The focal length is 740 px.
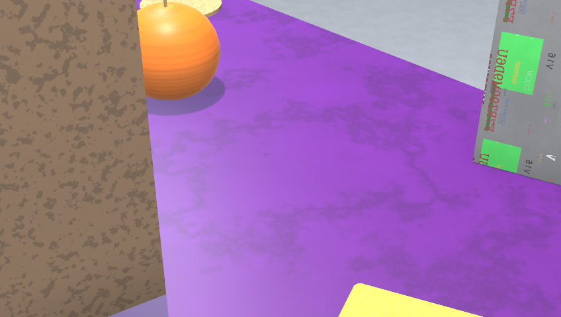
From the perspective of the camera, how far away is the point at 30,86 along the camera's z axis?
31.1 cm

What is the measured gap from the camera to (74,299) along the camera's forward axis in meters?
0.375

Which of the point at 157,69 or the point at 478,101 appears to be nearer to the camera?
the point at 157,69

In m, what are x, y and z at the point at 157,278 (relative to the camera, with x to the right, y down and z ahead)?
(-0.066, 0.064, 0.399)

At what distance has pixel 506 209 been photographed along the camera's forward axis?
477mm

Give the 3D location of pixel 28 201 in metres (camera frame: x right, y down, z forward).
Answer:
(-0.114, 0.019, 0.336)

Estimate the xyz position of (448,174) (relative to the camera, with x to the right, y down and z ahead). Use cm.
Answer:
(11.5, 1.1, 51.1)

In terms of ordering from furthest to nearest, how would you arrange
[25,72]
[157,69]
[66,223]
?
1. [157,69]
2. [66,223]
3. [25,72]

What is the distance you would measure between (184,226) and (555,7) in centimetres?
26.1

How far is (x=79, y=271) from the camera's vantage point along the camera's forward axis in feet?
1.210

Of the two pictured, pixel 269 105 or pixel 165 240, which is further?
pixel 269 105

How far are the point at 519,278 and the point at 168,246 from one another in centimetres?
20.4

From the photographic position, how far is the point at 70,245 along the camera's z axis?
1.177 ft

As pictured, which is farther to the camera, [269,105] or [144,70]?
[269,105]

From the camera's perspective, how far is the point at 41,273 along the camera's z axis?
35.7 centimetres

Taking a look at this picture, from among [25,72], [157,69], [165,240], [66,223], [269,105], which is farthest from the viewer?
[269,105]

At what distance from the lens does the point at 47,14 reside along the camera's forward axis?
11.85 inches

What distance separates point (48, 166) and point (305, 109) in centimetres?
28.8

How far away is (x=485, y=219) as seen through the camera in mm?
467

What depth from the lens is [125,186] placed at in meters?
0.360

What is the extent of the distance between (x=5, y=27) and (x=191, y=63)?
0.271 meters

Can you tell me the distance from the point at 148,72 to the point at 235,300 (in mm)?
225

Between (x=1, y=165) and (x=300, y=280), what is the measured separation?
6.92 inches
